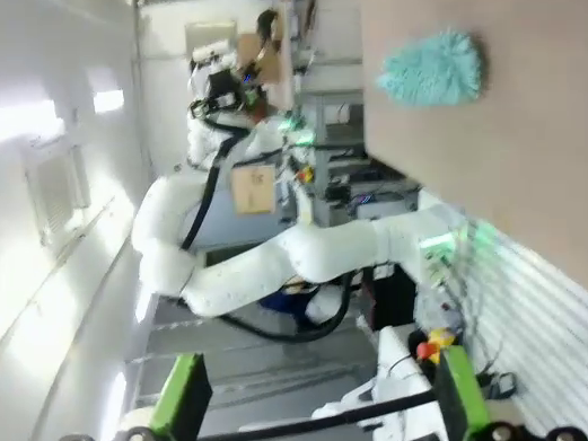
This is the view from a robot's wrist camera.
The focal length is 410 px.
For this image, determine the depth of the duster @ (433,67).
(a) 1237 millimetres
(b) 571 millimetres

b

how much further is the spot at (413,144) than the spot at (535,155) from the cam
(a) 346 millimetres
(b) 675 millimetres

a

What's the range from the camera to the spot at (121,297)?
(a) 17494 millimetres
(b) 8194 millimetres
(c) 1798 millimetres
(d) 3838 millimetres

d

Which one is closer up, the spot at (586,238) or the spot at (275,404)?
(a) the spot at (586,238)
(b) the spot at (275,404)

a

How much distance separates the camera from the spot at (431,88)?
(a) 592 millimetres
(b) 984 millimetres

a

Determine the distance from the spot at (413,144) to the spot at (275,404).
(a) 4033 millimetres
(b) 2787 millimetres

a

